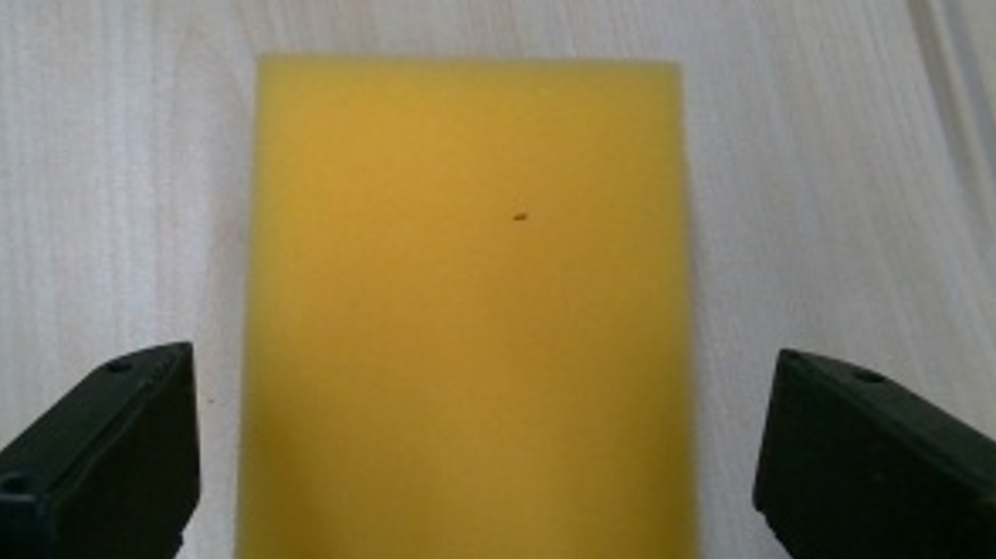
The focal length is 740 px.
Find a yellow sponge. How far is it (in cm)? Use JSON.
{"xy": [469, 499], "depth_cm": 11.1}
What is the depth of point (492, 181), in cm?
11.6
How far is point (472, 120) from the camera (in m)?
0.117
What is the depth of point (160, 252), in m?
0.150
